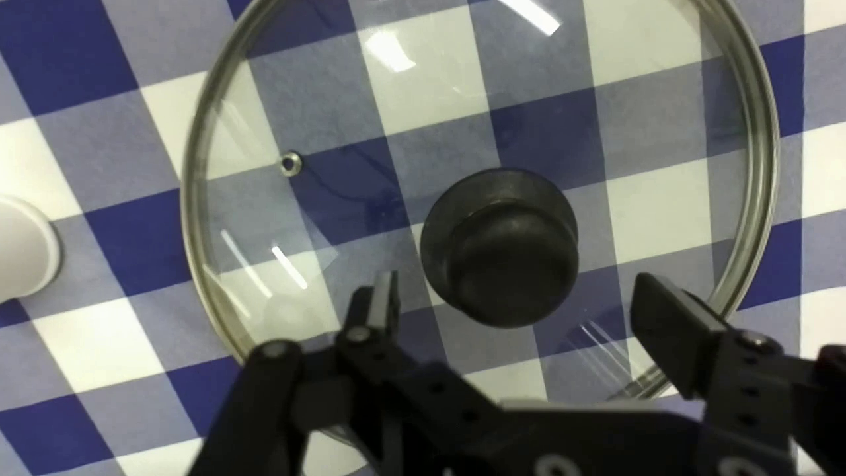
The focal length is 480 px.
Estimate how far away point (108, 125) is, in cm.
19.5
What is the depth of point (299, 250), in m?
0.21
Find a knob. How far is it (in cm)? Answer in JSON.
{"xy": [512, 265], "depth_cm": 15.9}
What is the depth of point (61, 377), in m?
0.23
